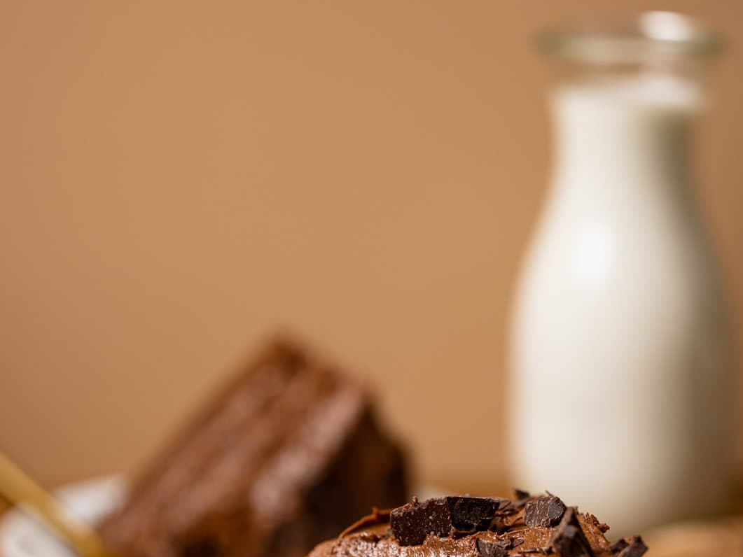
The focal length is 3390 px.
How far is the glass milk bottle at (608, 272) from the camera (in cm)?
129.1
